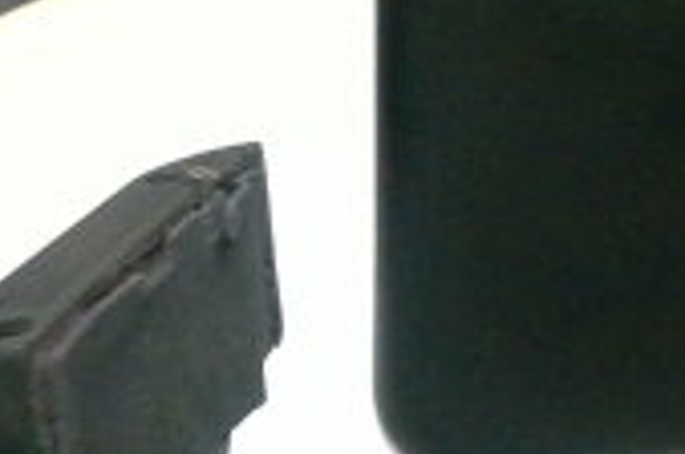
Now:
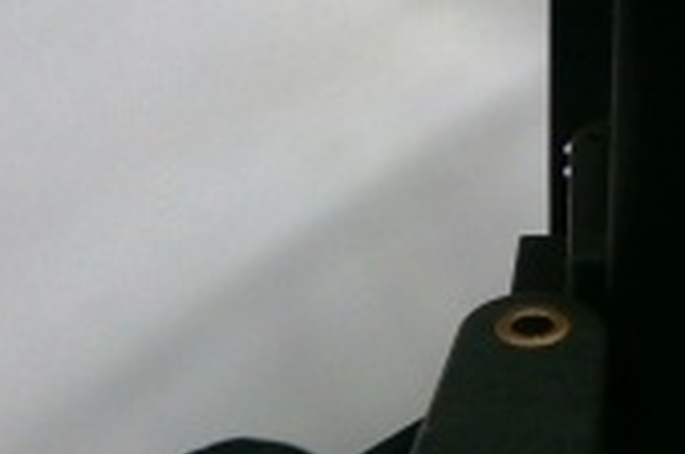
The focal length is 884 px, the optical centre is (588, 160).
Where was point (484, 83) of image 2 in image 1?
hidden
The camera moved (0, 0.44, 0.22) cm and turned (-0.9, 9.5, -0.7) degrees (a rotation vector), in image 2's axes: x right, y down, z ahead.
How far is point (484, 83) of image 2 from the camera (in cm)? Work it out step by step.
Same point in image 1: hidden, so can't triangulate
Depth ≈ 33.6 cm
